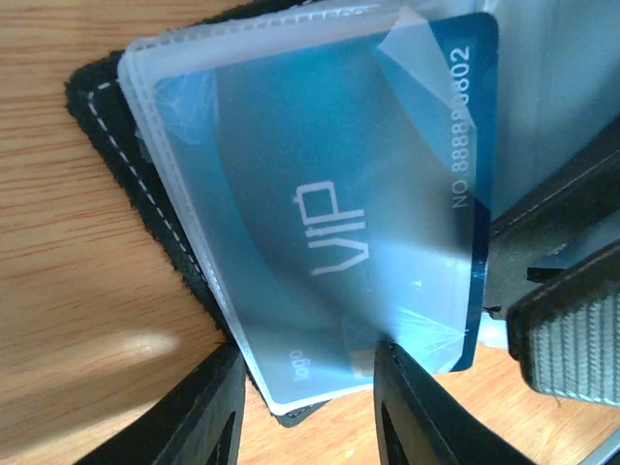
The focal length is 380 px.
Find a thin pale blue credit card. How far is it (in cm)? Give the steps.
Pixel: (336, 179)
Opposite edges: (208, 247), (490, 187)
Span in the image = sqrt((490 - 208)^2 + (247 - 187)^2) = 288 px
Real span: about 5.8 cm
Depth = focal length * real span / span in the image = 380 * 5.8 / 288 = 7.7 cm
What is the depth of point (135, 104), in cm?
6.2
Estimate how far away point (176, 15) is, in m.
0.063
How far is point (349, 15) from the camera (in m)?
0.061
